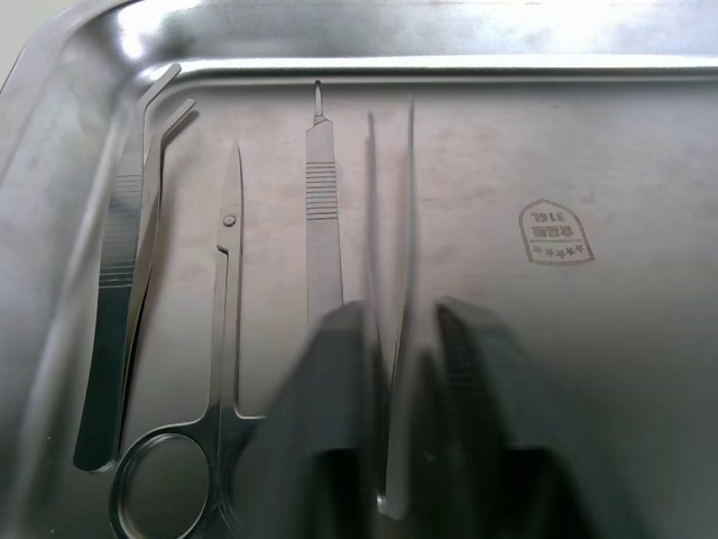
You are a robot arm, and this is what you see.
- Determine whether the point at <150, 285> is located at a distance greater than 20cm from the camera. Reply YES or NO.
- NO
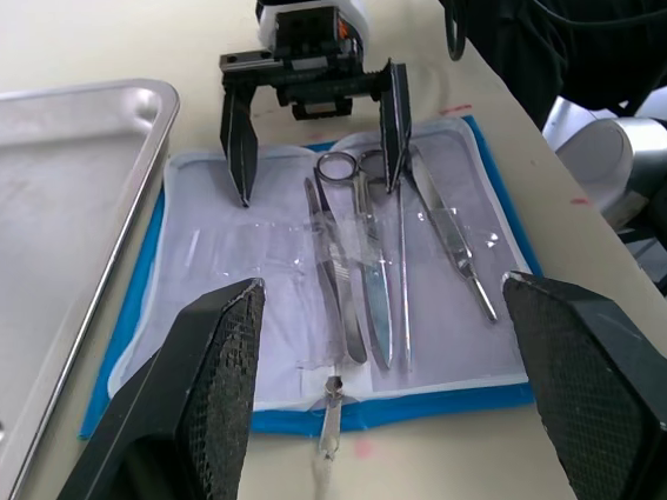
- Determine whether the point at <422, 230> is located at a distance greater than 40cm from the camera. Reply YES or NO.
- NO
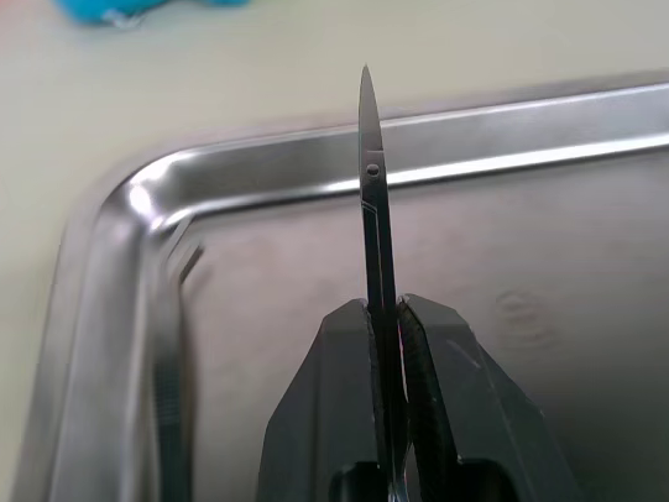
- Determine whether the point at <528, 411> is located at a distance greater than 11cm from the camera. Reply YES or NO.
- NO
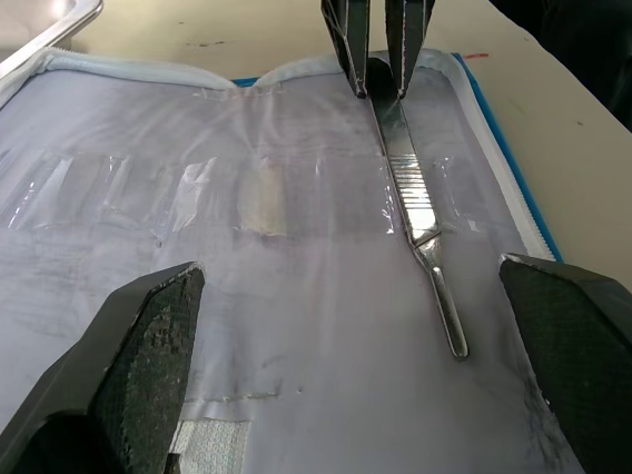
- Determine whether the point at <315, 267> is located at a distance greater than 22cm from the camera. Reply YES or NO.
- NO
